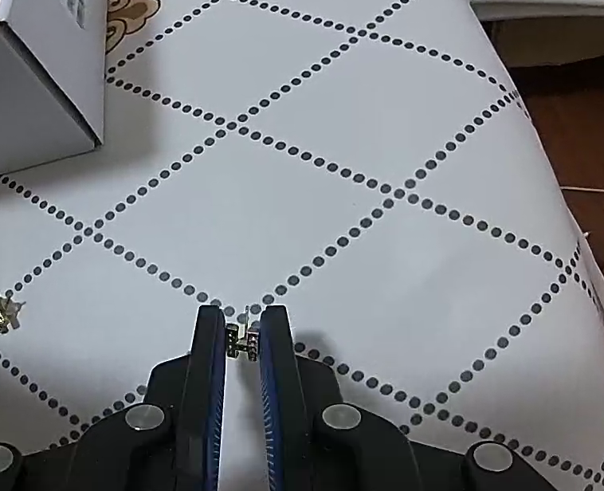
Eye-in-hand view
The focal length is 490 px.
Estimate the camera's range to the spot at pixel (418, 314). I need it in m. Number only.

0.145

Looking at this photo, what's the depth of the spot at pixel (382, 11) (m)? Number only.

0.178

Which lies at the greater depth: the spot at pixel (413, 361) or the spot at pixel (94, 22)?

spot at pixel (94, 22)

